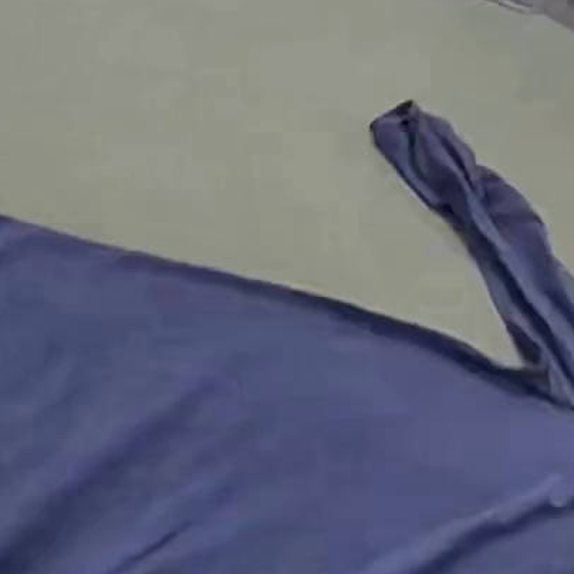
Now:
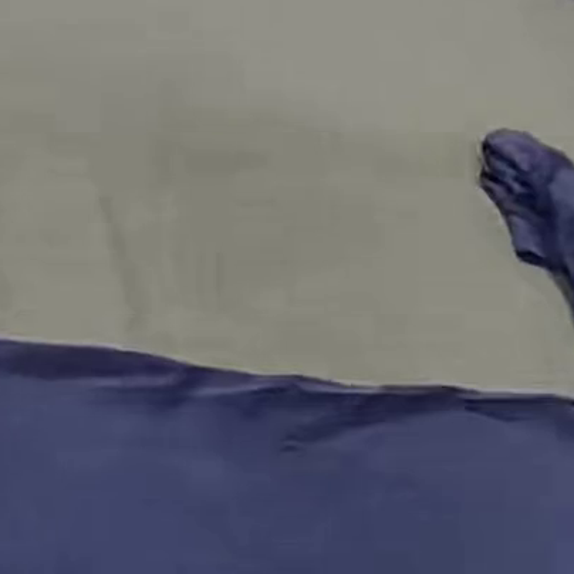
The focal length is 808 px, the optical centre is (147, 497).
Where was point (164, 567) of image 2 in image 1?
[4, 458]
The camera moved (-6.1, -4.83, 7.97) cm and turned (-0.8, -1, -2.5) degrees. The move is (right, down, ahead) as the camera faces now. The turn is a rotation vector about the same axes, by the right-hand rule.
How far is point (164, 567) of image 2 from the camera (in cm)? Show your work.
Match in image 1: (4, 458)
Lens distortion: small
Corrected for the turn = (4, 458) rotated by (0.8, 1, 2.5) degrees = (20, 441)
Parallax in x = 20 − 164 = -144 px
Pixels from centre = 20 − 147 = -127 px
Depth = (focal length × move right − pixels from centre × move ahead) ÷ parallax = (808 × (-6.1) − (-127) × 7.97) ÷ (-144) = (-4928.8 − (-1012.19)) ÷ (-144) = -3916.61 ÷ (-144) = 27.2 cm
